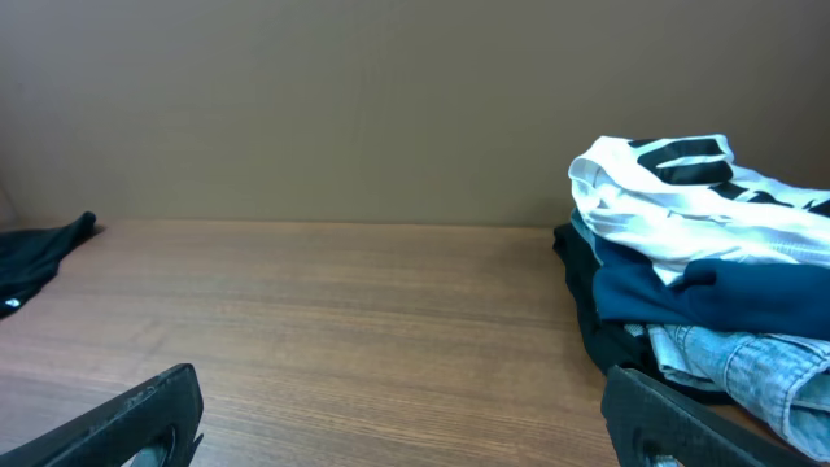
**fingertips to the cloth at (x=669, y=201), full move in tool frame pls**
210 mm right, then 48 mm down, then 251 mm forward

